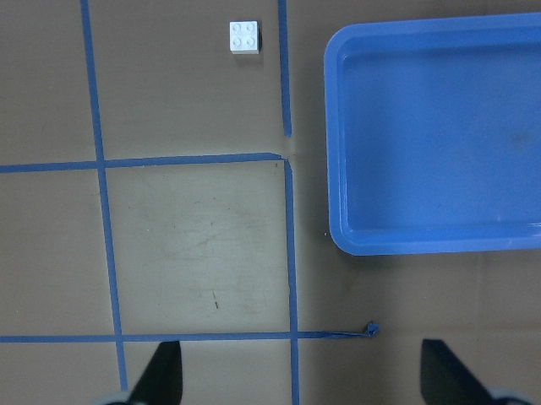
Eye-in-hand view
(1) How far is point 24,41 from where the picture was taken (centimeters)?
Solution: 49.0 centimeters
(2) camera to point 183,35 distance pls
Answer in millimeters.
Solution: 479 millimeters
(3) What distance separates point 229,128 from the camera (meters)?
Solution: 0.493 meters
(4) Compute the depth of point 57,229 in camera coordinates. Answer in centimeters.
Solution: 52.4 centimeters
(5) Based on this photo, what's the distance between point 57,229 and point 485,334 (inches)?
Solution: 23.0 inches
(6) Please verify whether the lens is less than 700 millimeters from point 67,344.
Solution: Yes
